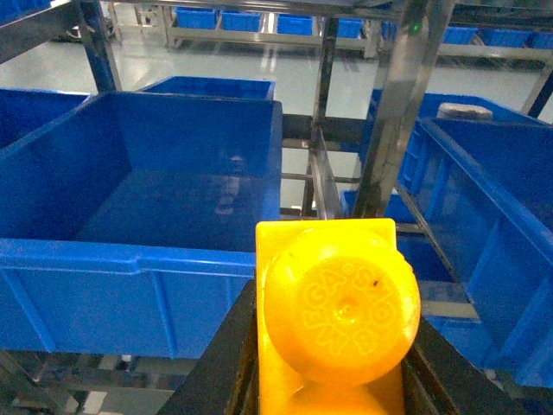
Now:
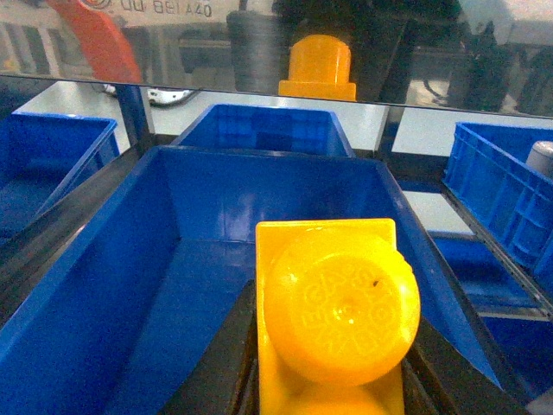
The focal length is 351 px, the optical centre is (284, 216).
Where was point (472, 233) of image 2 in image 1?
hidden
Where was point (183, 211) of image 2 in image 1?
[136, 144]
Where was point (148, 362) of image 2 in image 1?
[94, 234]
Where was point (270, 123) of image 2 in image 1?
[225, 90]
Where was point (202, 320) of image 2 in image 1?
[140, 214]
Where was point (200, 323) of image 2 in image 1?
[139, 216]
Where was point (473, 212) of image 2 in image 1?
hidden
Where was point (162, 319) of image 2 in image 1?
[110, 213]
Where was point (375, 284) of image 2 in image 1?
on the gripper
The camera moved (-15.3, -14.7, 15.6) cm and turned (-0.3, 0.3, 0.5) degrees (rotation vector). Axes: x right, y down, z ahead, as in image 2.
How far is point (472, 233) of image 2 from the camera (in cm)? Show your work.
In image 1: hidden, so can't triangulate
Depth by eye ≈ 83.3 cm
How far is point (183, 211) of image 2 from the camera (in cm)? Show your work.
In image 1: (136, 144)
Lens distortion: small
Corrected for the turn = (136, 144) rotated by (0.3, -0.3, -0.5) degrees = (133, 143)
Parallax in y = 143 - 211 = -68 px
Pixels from centre = 143 - 216 = -73 px
Depth = (focal length * move down - pixels from centre * move ahead) / parallax = (351 * (-14.7) - (-73) * 15.6) / (-68) = (-5159.7 - (-1138.8)) / (-68) = -4020.9 / (-68) = 59.1 cm
